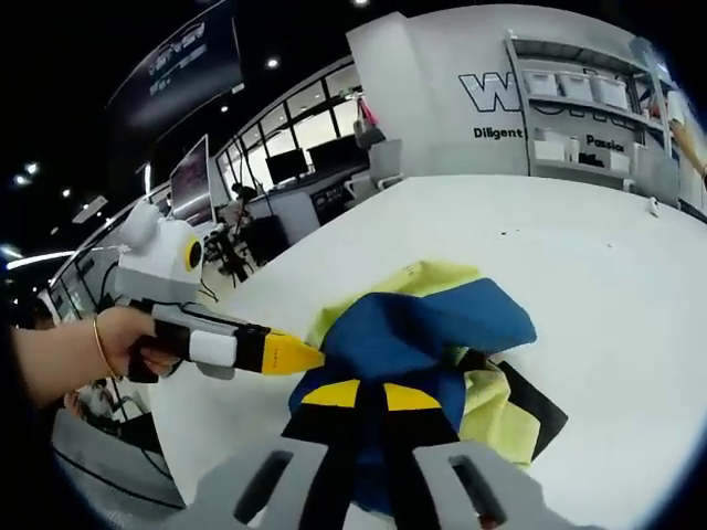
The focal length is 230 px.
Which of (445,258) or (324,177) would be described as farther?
(324,177)

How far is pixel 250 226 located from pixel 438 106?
2447 millimetres

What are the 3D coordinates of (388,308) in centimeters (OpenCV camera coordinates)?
(1.2, 1.8, 12.8)

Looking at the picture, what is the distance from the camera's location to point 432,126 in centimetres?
204.5

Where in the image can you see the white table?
(619, 276)

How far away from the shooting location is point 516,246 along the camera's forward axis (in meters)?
0.329

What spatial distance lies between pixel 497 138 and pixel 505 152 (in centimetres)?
157.0

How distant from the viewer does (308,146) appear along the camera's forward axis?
3.600 metres

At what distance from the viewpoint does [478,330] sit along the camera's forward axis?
11.1 cm

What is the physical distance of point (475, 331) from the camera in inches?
4.37

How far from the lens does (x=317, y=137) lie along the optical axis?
341.8 centimetres

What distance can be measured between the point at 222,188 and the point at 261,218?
3.869 meters

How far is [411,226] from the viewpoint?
19.48 inches

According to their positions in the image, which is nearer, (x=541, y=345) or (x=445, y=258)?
(x=541, y=345)

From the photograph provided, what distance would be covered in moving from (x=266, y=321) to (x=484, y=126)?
2.624m

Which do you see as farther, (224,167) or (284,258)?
(224,167)

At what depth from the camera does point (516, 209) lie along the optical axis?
0.456 m

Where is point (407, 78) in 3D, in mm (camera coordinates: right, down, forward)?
(420, -2089, 1782)

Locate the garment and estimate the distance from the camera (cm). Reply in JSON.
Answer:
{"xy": [431, 325], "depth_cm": 11.7}
